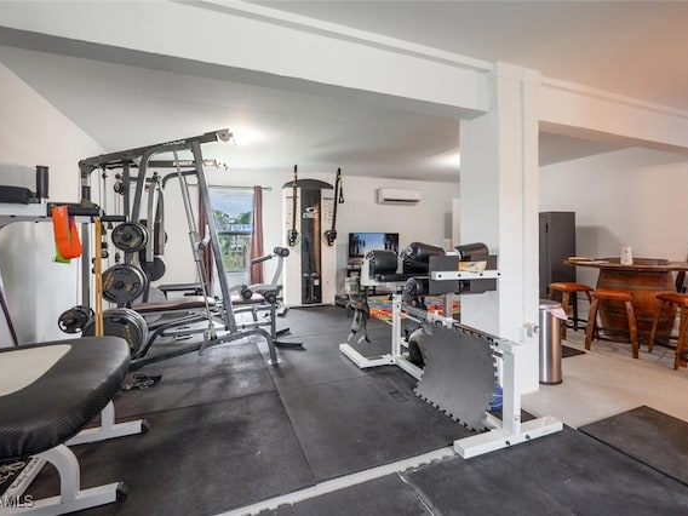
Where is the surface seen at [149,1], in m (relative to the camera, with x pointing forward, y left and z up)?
(1.56, 0.94, 1.24)

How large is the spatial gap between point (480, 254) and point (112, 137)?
4.34 m

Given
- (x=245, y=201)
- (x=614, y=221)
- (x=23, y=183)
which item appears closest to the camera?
(x=23, y=183)

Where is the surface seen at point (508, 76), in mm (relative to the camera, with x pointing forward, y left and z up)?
(2367, -1173, 1298)

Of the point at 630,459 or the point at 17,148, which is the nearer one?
the point at 630,459

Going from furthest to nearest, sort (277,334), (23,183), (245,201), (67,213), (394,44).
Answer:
1. (245,201)
2. (277,334)
3. (23,183)
4. (394,44)
5. (67,213)

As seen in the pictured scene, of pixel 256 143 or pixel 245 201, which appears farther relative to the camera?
pixel 245 201

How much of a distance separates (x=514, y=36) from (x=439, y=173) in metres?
4.33

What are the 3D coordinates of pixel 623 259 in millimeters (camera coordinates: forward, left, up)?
(3577, -2998, -19)

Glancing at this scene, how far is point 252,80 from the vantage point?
1.89 meters

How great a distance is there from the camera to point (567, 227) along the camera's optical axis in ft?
16.4

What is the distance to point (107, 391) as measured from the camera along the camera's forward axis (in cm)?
100

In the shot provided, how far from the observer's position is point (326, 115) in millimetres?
3278

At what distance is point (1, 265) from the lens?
2128 mm

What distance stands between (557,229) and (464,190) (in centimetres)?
317

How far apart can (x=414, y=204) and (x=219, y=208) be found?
12.8 ft

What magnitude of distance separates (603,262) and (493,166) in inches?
90.6

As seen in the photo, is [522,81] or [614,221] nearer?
[522,81]

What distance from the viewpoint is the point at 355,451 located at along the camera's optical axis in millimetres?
1748

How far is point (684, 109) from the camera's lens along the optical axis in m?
3.28

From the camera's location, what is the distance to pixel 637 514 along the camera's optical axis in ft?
4.47

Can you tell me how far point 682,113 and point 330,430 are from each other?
4439mm

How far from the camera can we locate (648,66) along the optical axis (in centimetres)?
241
